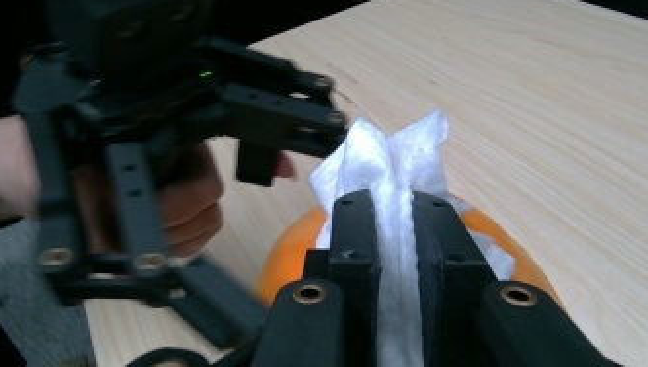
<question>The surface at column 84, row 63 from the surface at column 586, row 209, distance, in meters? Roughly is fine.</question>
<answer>approx. 0.29 meters</answer>
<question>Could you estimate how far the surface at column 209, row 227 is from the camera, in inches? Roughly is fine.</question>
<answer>approx. 8 inches</answer>
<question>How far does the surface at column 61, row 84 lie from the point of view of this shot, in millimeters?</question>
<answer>approx. 144 millimeters</answer>
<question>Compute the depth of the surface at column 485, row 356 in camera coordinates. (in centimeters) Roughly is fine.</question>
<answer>approx. 6 centimeters</answer>
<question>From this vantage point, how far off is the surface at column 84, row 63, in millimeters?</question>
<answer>approx. 144 millimeters</answer>
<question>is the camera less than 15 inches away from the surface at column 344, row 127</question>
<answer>yes</answer>
